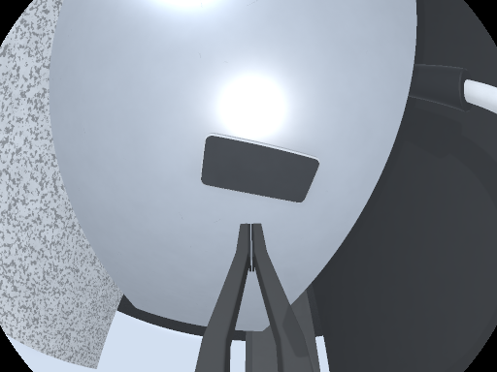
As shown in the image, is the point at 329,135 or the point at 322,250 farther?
the point at 322,250

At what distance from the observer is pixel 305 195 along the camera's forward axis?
23.3 cm

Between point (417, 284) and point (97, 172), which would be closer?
point (97, 172)

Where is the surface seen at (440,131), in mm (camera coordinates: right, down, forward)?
(550, -157, 274)

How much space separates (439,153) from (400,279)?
39.2 centimetres

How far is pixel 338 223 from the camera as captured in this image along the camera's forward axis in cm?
27.2

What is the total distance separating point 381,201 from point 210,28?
70.1cm

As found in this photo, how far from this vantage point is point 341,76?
0.161 m

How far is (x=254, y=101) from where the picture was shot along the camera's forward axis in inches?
7.16

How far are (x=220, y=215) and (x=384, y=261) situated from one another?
1.913 ft

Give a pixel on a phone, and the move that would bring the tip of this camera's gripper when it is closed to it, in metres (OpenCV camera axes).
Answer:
(258, 167), offset (0.009, -0.058, 0.078)

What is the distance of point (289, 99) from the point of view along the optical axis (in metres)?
0.180

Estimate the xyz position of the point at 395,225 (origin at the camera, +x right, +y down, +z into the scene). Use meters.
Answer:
(0.490, 0.131, 0.439)

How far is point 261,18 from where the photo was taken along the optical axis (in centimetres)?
13.1

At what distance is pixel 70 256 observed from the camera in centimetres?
31.6

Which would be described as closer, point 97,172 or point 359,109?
point 359,109

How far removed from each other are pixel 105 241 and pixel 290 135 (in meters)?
0.461

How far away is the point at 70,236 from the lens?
0.327m
